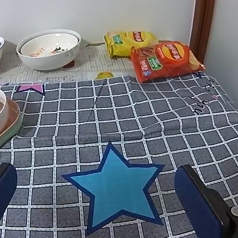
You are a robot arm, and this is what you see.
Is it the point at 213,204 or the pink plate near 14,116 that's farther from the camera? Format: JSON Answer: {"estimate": "pink plate near 14,116"}
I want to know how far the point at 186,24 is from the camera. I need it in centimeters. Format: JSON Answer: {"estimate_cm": 73.7}
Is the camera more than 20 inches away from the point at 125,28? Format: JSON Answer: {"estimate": true}
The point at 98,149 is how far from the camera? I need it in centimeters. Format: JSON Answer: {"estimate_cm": 39.9}
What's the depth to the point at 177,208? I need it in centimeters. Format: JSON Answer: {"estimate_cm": 31.6}
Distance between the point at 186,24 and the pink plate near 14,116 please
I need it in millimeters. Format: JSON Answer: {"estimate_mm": 688}
